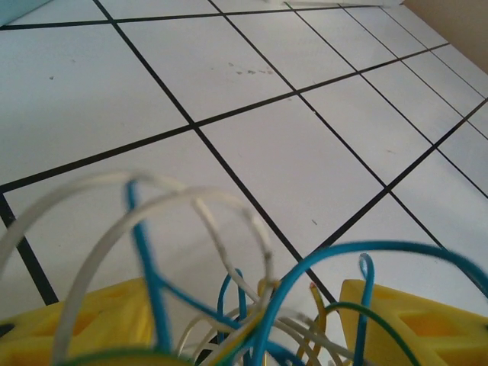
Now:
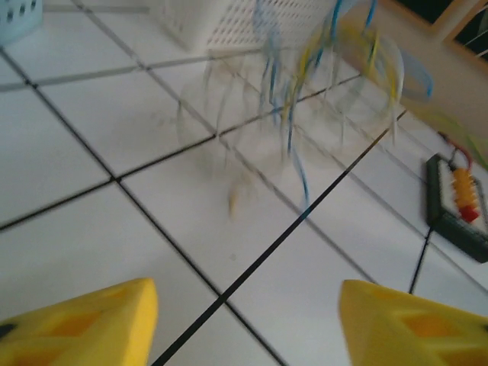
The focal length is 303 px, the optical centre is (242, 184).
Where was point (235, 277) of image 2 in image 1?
[317, 245]
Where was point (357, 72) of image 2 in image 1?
[444, 41]
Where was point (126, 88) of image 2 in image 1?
[204, 34]
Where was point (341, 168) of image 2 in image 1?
[430, 143]
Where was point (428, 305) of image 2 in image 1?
on the gripper
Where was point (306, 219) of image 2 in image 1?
[390, 192]
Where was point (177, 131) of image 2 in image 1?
[255, 83]
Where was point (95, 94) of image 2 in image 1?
[173, 37]
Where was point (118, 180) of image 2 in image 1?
[196, 126]
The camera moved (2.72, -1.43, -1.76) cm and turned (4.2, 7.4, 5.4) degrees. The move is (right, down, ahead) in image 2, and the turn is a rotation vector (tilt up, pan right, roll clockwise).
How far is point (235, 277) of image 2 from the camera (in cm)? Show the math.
In image 1: (317, 245)
Lens distortion: small
Without the rotation = (317, 245) rotated by (-4.2, -7.4, -5.4) degrees = (284, 261)
Shift in x = 284 - 235 = 49 px
Pixels from centre = 284 - 242 = 42 px
Depth = (focal length · move right - pixels from centre · move ahead) / shift = (303 · 2.72 - 42 · (-1.76)) / 49 = (824.16 - (-73.92)) / 49 = 898.08 / 49 = 18.3 cm
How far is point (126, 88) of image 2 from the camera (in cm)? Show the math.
In image 1: (204, 34)
Lens distortion: small
Without the rotation = (204, 34) rotated by (-4.2, -7.4, -5.4) degrees = (152, 63)
Shift in x = 152 - 126 = 26 px
Pixels from centre = 152 - 242 = -90 px
Depth = (focal length · move right - pixels from centre · move ahead) / shift = (303 · 2.72 - (-90) · (-1.76)) / 26 = (824.16 - 158.4) / 26 = 665.76 / 26 = 25.6 cm
